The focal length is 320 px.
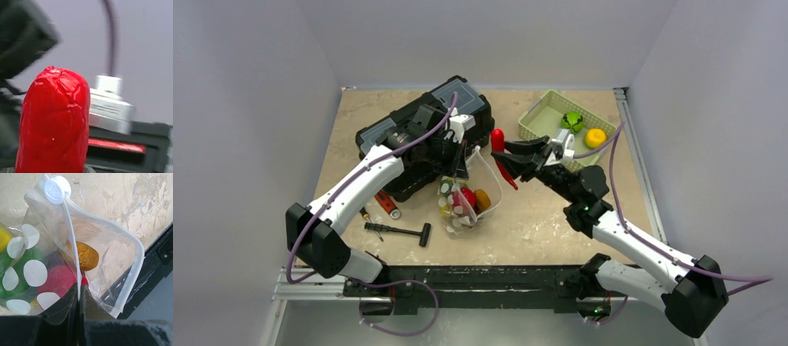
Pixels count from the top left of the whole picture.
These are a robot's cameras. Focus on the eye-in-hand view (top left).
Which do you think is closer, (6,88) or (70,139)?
(70,139)

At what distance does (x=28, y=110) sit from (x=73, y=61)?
2.511 feet

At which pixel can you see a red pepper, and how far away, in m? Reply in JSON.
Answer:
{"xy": [51, 127], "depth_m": 0.118}

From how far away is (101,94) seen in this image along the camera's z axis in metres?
0.246

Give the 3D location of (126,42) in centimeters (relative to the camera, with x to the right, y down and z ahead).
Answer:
(10.7, -12.2, 90.6)

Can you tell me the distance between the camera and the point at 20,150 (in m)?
0.126

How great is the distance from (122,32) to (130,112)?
2.263 feet

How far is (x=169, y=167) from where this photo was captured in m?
0.408

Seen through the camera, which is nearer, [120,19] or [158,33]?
[158,33]

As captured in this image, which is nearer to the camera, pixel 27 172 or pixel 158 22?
pixel 27 172

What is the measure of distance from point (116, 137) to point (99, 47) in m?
0.481

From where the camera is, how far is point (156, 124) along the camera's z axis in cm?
51.6

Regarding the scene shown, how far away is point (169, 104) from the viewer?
826 millimetres

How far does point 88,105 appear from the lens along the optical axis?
12.9 cm

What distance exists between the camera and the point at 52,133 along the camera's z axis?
0.119m

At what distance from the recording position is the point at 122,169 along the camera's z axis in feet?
1.322

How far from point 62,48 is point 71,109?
74.4 cm

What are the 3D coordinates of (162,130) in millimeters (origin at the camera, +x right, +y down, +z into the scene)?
(112, 66, 497)
